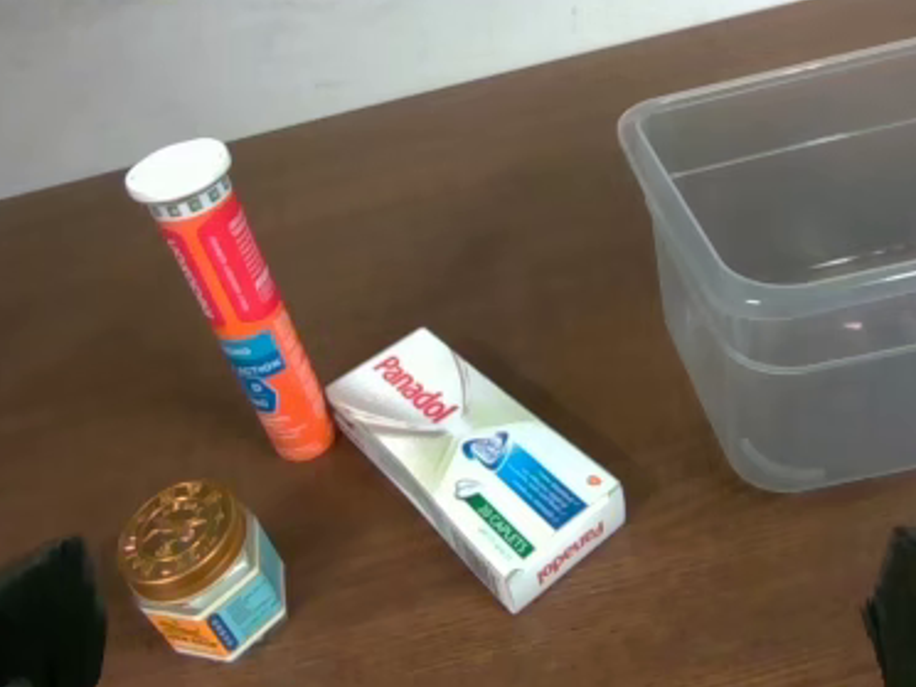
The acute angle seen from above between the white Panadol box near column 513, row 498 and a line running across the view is 53°.
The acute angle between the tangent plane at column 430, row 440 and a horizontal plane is 2°.
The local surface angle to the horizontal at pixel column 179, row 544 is 15°.
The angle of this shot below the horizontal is 40°.
